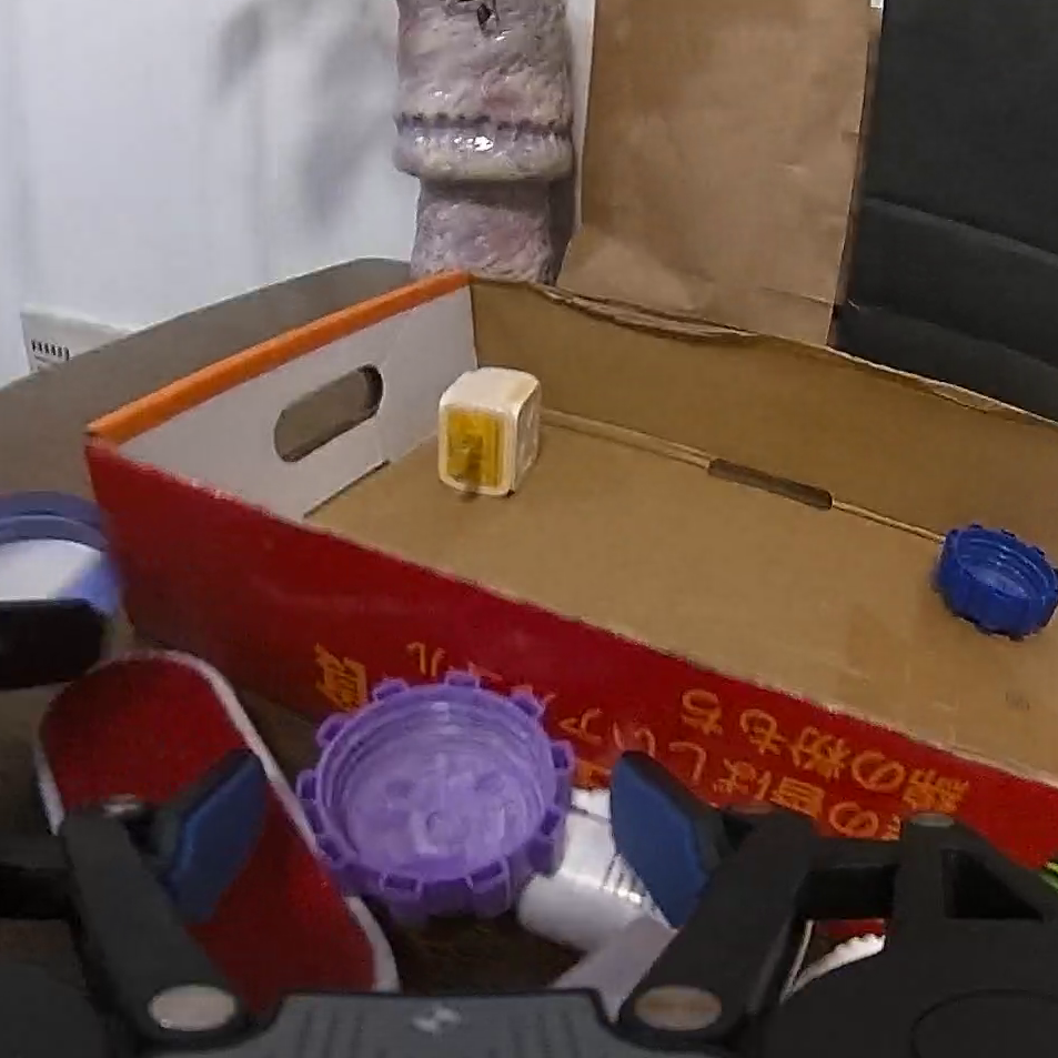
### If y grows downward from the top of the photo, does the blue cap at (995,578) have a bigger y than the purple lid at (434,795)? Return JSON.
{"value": "no"}

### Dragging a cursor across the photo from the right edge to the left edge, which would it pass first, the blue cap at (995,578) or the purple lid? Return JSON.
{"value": "the blue cap"}

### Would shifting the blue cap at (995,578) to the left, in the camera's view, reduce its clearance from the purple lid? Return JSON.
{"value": "yes"}

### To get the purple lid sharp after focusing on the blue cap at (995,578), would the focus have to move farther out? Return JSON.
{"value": "no"}

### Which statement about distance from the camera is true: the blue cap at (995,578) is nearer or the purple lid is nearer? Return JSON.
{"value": "the purple lid is nearer"}

